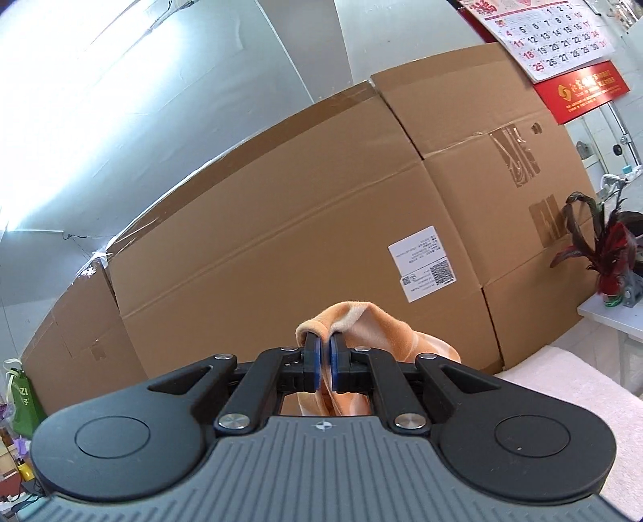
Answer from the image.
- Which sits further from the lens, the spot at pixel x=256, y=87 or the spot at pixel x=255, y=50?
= spot at pixel x=256, y=87
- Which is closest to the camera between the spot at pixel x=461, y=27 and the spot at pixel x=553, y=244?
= spot at pixel x=553, y=244
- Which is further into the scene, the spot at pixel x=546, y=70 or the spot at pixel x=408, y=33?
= spot at pixel x=408, y=33
